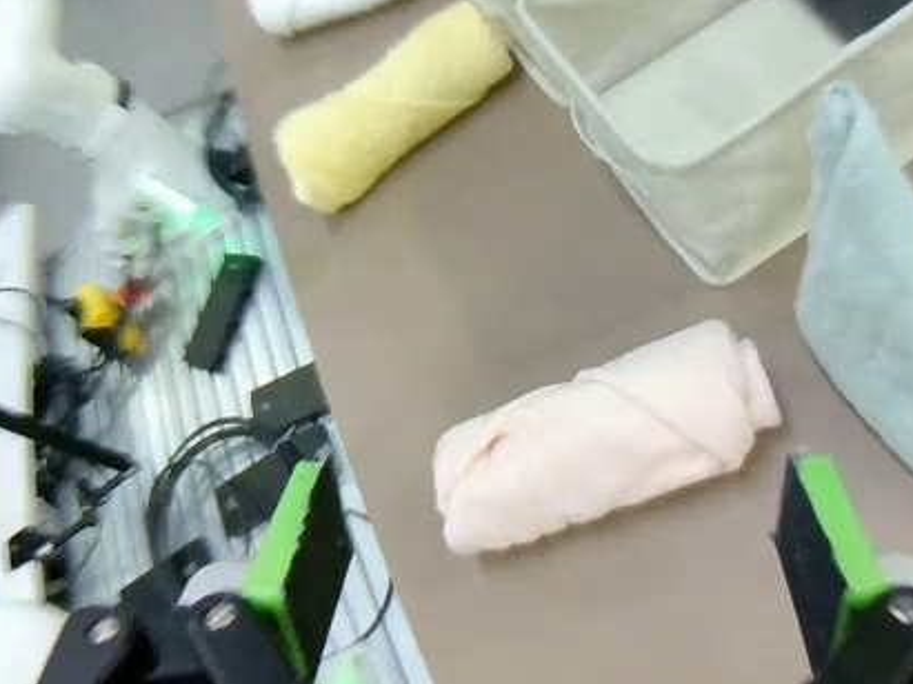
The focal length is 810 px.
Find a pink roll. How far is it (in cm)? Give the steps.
Location: (665, 418)
Endpoints: (439, 505), (766, 377)
Size in the image = sqrt((766 - 439)**2 + (505 - 377)**2) = 351 px
True size ~ 21.1 cm
Distance from the camera = focal length * true size / size in the image = 810 * 21.1 / 351 = 48.7 cm
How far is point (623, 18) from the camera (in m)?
0.618
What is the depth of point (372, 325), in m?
0.653
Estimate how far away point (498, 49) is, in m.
0.682
